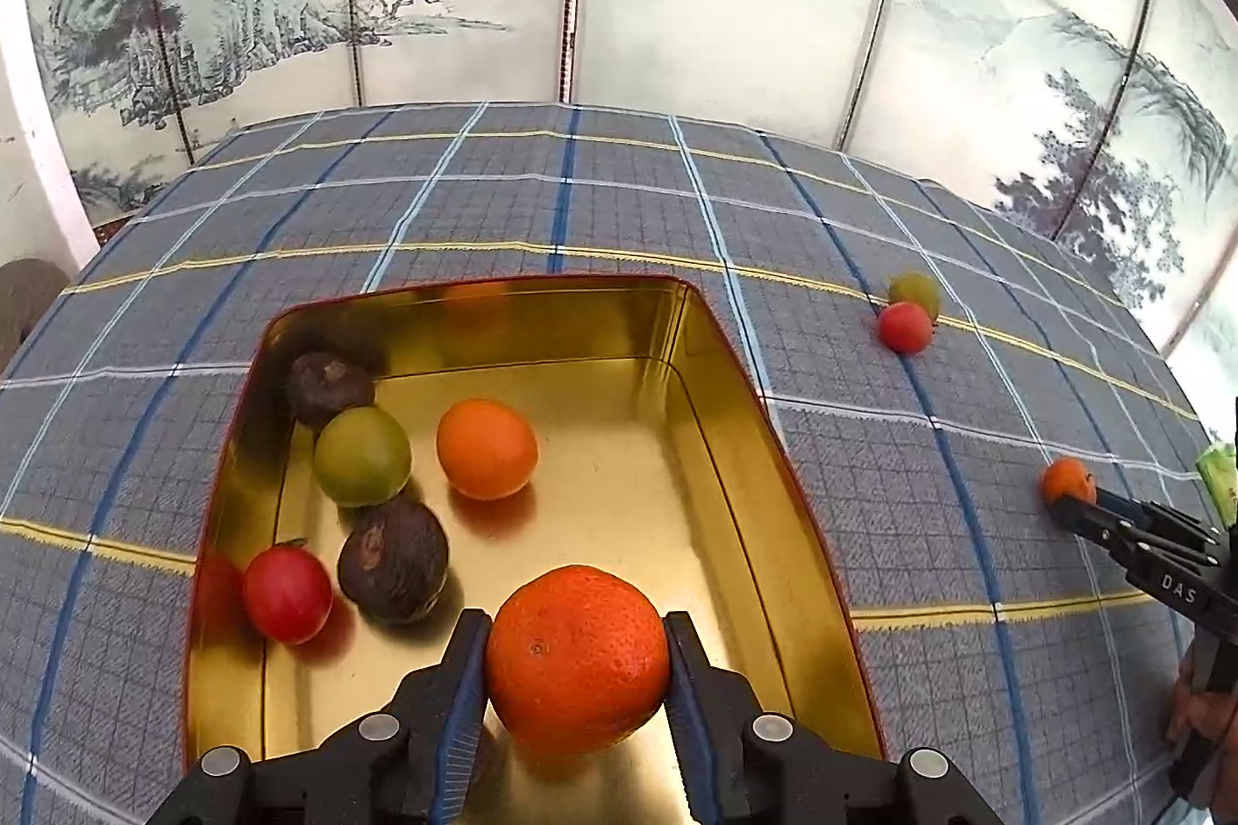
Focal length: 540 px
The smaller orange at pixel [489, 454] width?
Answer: around 0.036 m
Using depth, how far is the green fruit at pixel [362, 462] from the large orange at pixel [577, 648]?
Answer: around 0.113 m
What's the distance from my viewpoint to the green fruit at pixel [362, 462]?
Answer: around 0.174 m
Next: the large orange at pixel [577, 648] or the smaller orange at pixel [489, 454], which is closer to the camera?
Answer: the large orange
